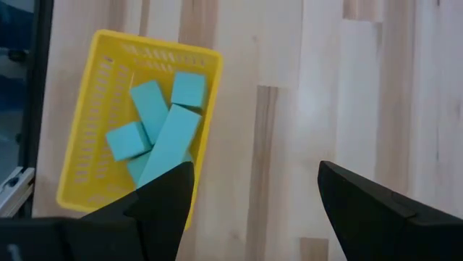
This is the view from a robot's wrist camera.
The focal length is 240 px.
In the real scene, the cyan cube at 147,93 and the yellow bin at 132,60 are separated by 3.5 cm, point to point.
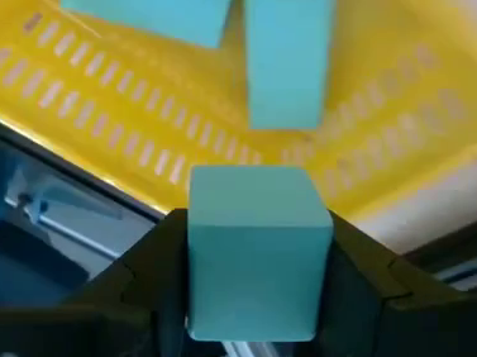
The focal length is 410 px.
In the real scene, the small cyan block at 261,219 and the yellow bin at 125,98 are separated by 10.7 cm, point to point.
